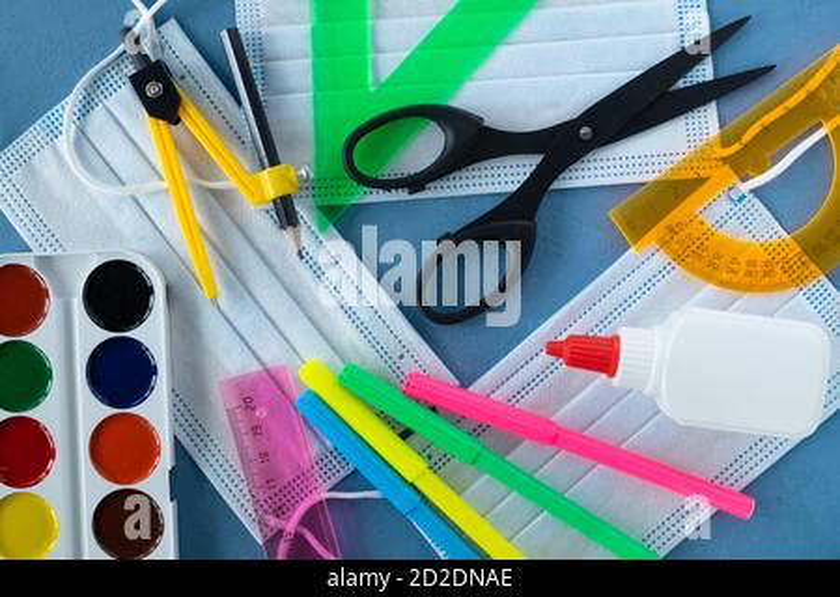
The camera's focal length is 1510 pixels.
If you measured the longest edge of the white glue bottle and of the black handled scissors, which would be greater? The black handled scissors is larger.
Set the gripper width for the pink transparent ruler at pixel (277, 461): how wide is it? Around 2.9cm, I'd say.
Any idea how wide the green highlighter marker at pixel (488, 463) is? Probably around 0.9cm.
Is the black handled scissors more than 5cm in width? Yep.
